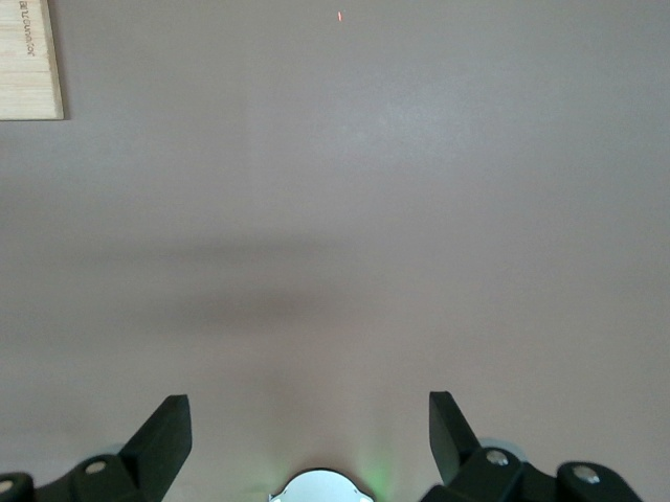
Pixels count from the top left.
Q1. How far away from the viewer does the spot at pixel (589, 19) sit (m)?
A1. About 0.566 metres.

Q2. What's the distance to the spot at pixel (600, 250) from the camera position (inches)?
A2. About 24.8 inches.

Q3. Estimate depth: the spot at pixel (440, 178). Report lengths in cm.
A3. About 61.3 centimetres.

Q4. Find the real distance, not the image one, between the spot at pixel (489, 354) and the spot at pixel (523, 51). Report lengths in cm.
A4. About 46.5 centimetres.

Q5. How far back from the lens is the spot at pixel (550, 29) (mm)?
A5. About 570 millimetres.

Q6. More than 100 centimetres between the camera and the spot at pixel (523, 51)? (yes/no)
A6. No.

